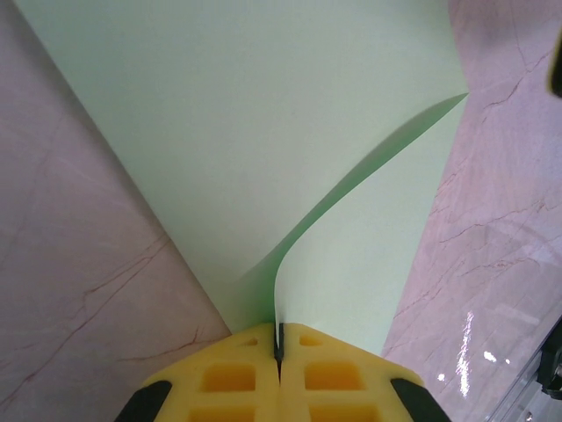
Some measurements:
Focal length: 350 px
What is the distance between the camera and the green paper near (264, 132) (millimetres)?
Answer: Around 75 millimetres.
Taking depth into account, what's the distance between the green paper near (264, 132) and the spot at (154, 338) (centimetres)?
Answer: Around 5.0 centimetres.
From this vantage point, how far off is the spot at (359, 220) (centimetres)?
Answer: Around 10.1 centimetres.
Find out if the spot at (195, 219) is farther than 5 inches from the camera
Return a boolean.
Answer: False
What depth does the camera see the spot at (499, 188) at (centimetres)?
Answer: Around 15.4 centimetres.
